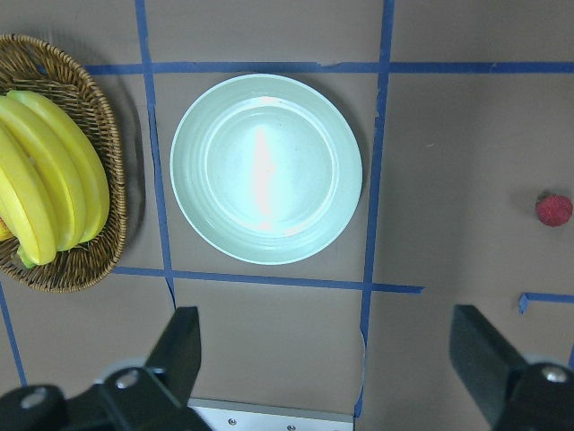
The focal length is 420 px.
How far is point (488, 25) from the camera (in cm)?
37.6
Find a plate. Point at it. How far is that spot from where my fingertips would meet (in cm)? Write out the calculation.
Where the fingertips would meet: pixel (323, 316), depth ≈ 15.9 cm
Plate: pixel (265, 168), depth ≈ 43.9 cm
Forward = object depth − fingertip depth = 43.9 − 15.9 = 28.0 cm
Right of the fingertips ≈ -4.1 cm
Down from the fingertips ≈ -8.7 cm
Distance = √(forward² + right² + down²) = √(28.0² + (-4.1)² + (-8.7)²) = 29.6 cm
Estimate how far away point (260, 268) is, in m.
0.488
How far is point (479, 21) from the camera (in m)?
0.376
